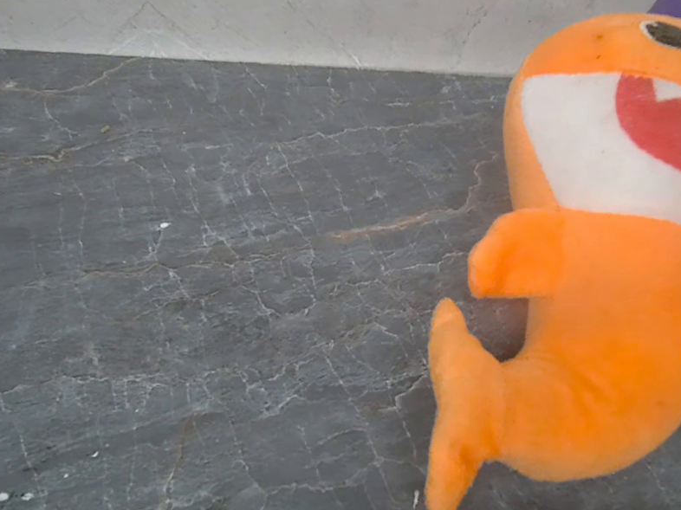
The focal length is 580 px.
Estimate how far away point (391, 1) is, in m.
0.408
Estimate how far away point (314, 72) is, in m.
0.395
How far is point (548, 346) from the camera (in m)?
0.194
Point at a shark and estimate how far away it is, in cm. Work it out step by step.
Location: (609, 293)
Edge pixels: (579, 480), (618, 14)
Apparent size = sqrt((618 - 579)^2 + (480 - 14)^2) = 468 px
Physical size: about 17.5 cm
Distance from the camera = focal length * physical size / apparent size = 580 * 17.5 / 468 = 21.7 cm
